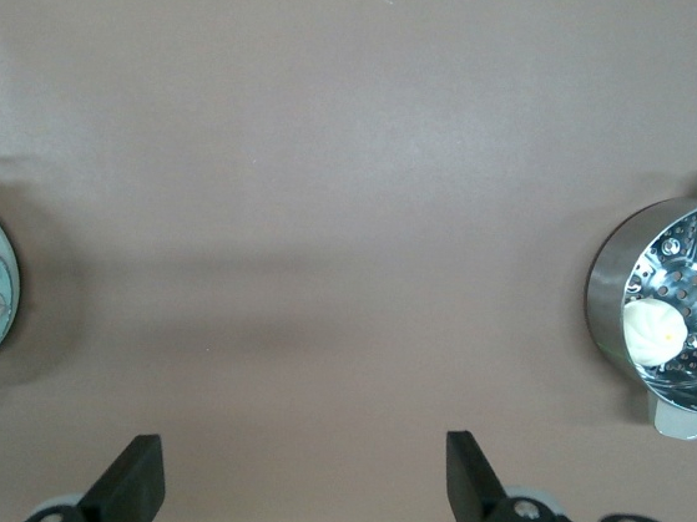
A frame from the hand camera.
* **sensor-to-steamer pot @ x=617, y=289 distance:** 521 mm.
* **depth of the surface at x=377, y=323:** 590 mm.
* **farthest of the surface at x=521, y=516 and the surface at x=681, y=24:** The surface at x=681, y=24.
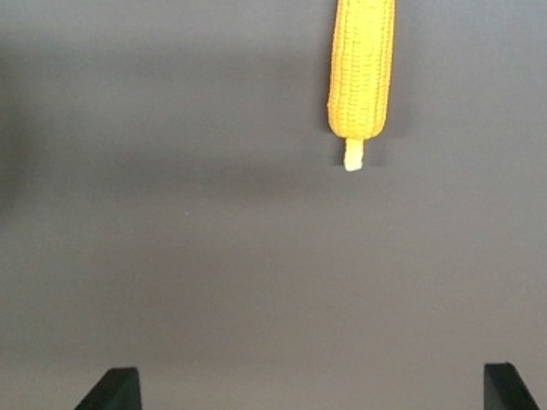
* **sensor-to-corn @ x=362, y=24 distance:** 439 mm.
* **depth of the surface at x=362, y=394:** 601 mm.
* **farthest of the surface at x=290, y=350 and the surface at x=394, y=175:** The surface at x=290, y=350.
